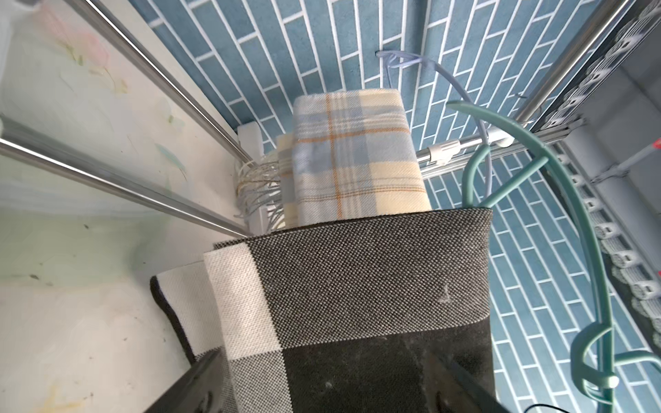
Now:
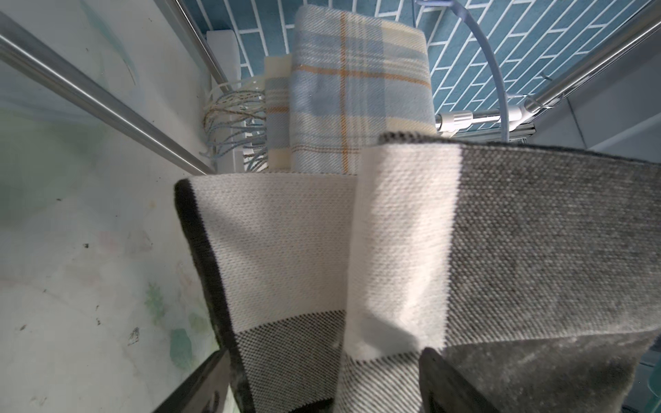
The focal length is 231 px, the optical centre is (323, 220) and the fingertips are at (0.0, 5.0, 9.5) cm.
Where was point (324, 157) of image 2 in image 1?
[322, 204]
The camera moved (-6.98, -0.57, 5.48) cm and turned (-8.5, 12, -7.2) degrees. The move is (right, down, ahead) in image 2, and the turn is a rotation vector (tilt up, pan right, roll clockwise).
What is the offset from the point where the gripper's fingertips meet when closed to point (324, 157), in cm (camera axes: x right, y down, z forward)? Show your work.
In image 1: (322, 204)
Lens distortion: small
Without the rotation = (322, 204) rotated by (8.5, -12, 7.2) degrees = (277, 165)
Shift in x = 277 - 324 = -47 px
Pixels from centre = 277 - 323 = -46 px
Depth = (focal length * move right - pixels from centre * move ahead) / shift = (231 * (-6.98) - (-46) * 5.48) / (-47) = (-1612.38 - (-252.08)) / (-47) = -1360.3 / (-47) = 28.9 cm
Right of the camera ≈ 0.2 cm
Down from the camera ≈ -7.4 cm
From the fingertips = (right, down, depth) - fingertips = (0.2, -7.4, 28.9) - (0.0, 5.0, 9.5) = (0.2, -12.4, 19.4) cm
Is that point where the fingertips would close? no
